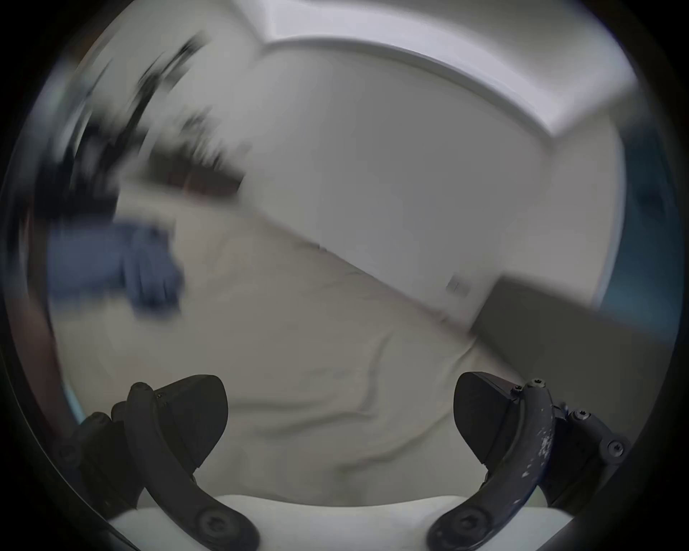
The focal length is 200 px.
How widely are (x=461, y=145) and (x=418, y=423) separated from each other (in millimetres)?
1648

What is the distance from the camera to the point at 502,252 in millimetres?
1195

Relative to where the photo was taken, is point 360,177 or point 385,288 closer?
point 385,288

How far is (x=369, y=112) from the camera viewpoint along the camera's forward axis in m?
1.229

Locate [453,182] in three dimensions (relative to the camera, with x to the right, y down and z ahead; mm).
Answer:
(766, -660, 1201)

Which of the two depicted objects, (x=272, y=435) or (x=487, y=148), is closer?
(x=272, y=435)

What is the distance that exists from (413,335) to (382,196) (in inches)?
39.72

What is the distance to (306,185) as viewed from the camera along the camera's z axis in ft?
4.712

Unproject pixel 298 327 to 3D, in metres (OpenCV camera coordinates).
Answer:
(-0.115, 0.128, 0.489)

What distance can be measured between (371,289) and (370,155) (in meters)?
0.972

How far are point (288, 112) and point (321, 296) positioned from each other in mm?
1662

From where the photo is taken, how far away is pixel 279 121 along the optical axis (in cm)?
138.3

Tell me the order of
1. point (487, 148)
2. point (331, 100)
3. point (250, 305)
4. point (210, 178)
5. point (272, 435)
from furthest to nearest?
1. point (210, 178)
2. point (331, 100)
3. point (487, 148)
4. point (250, 305)
5. point (272, 435)

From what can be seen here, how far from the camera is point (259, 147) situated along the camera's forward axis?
4.797 feet

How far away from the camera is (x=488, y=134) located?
41.39 inches

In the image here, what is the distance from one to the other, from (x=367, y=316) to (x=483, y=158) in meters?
1.436

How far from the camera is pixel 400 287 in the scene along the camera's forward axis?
1.417 m

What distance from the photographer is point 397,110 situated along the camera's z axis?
118.1 cm

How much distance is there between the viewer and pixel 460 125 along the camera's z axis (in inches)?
43.11

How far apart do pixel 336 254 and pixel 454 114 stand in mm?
1460

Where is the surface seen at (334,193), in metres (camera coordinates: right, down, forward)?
(-0.070, -0.597, 1.403)

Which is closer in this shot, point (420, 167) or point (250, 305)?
point (250, 305)

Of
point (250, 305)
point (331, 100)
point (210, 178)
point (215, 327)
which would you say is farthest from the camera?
point (210, 178)
